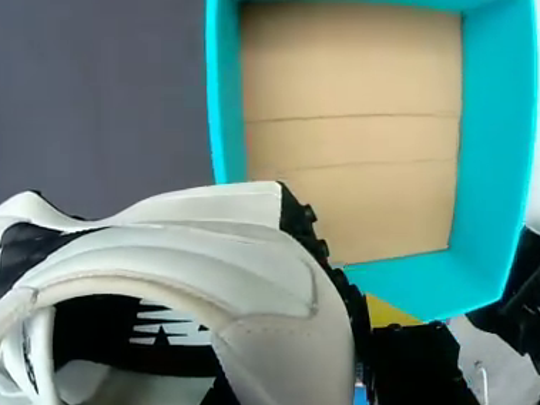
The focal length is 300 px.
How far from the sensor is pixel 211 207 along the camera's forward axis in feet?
0.40

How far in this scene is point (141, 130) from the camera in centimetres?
34.8

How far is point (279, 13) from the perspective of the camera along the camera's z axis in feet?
0.96

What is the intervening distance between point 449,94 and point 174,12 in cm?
36.3

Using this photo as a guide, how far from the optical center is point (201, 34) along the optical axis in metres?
0.31

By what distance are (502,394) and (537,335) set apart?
102.01 inches

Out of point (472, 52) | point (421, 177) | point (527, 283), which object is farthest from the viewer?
point (527, 283)

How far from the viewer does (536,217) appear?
824 mm

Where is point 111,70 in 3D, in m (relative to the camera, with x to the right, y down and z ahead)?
(-0.213, -0.158, 0.320)

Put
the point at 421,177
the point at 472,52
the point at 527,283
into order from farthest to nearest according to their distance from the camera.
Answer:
the point at 527,283, the point at 421,177, the point at 472,52

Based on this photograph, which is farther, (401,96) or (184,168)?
(184,168)

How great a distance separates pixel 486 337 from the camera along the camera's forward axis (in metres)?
1.59

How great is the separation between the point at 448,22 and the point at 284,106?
24.0 cm

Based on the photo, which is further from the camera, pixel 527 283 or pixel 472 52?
pixel 527 283

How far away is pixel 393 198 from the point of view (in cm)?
37.0

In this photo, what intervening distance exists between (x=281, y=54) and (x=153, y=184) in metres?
0.23

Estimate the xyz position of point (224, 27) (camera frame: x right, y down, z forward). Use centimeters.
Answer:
(-4.4, -13.9, 21.3)

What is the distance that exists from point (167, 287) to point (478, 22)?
397 mm

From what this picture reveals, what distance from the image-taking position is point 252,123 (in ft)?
1.12

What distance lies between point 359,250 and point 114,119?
37.4 cm

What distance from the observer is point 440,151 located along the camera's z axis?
0.34m

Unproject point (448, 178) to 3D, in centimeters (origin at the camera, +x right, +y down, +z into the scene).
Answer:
(24.2, -3.1, 35.8)

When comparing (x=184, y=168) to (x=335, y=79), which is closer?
(x=335, y=79)
